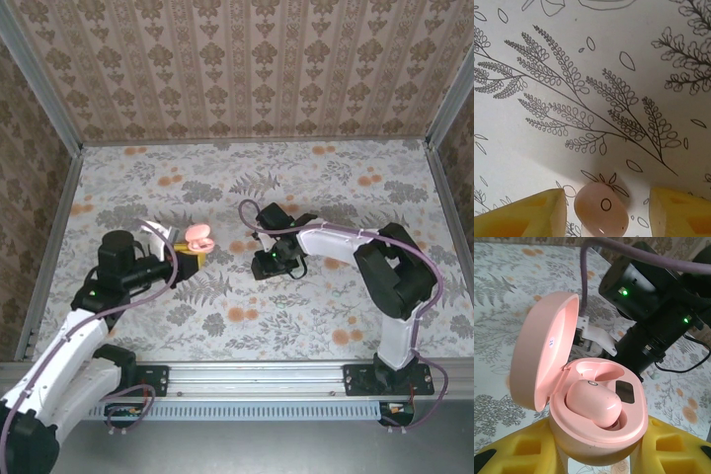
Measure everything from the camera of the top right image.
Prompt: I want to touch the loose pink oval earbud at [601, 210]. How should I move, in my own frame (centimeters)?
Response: Left 0.2 cm, down 0.3 cm and back 0.2 cm

